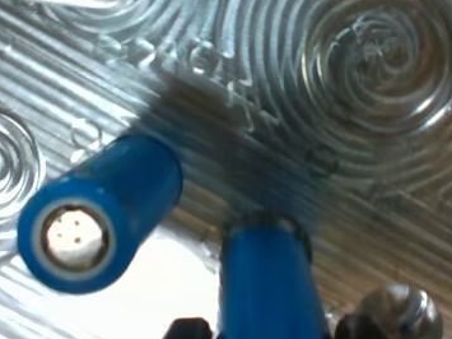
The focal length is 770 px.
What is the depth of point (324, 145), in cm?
15.5
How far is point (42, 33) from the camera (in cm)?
15.6
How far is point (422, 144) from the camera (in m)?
0.15
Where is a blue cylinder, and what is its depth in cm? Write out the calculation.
Position in the image: (85, 224)
Edges: (59, 179), (142, 242)
Span in pixels = √((142 - 59)² + (242 - 179)²) = 104 px
Actual span ≈ 1.6 cm
Distance from the camera = focal length × actual span / span in pixels = 770 × 1.6 / 104 = 11.8 cm
